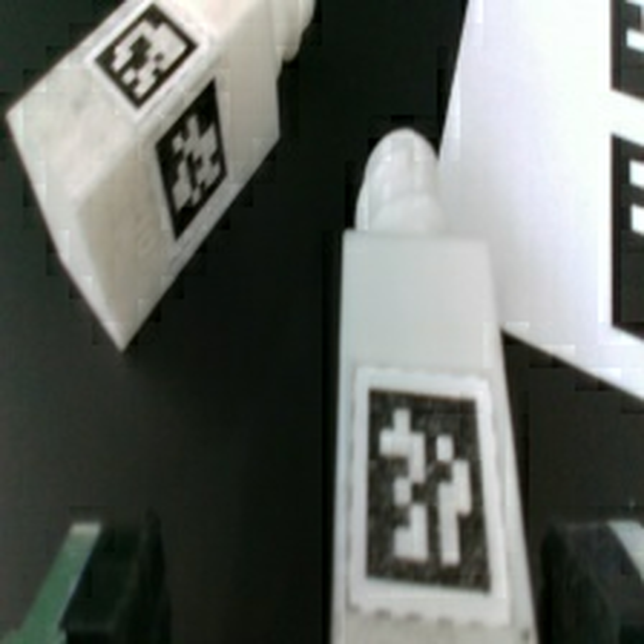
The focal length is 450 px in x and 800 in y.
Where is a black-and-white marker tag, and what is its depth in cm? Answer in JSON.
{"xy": [426, 501], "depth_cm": 7.6}
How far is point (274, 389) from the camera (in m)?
0.121
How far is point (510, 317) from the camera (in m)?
0.129
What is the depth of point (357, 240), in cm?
10.1
